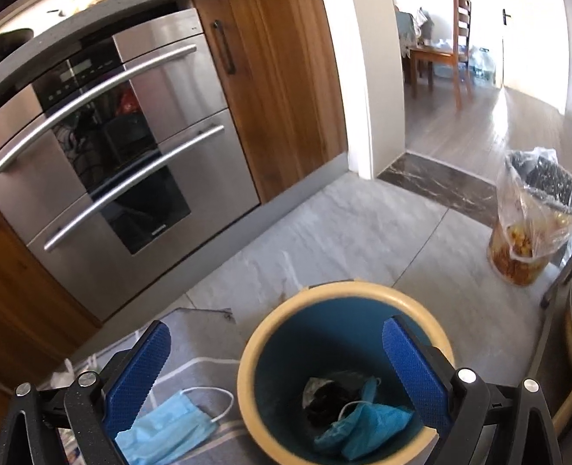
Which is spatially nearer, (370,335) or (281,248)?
(370,335)

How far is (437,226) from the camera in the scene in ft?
2.40

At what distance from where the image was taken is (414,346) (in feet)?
0.26

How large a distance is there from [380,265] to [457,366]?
0.33m

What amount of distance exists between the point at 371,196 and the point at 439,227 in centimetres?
26.5

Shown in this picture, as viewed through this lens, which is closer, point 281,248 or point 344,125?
point 281,248

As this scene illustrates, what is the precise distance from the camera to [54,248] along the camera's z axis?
0.42 meters

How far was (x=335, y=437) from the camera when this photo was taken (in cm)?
28.8

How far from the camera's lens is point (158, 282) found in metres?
0.66

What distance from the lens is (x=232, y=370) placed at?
0.36m

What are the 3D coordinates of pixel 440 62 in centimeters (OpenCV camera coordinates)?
(104.3, -116.3, 130.6)

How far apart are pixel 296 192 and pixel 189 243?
1.296ft

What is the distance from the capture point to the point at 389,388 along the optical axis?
0.40 meters

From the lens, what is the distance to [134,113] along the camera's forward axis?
45.1 centimetres

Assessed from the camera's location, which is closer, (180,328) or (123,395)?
(123,395)

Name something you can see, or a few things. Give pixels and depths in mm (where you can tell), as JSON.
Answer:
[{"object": "plastic-lined bin", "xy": [538, 230]}, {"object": "steel oven", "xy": [113, 156], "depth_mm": 459}, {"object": "dark scrap", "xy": [325, 399], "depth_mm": 398}]

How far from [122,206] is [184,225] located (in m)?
0.18

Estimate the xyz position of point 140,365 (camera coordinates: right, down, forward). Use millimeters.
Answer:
(-51, 46, 75)
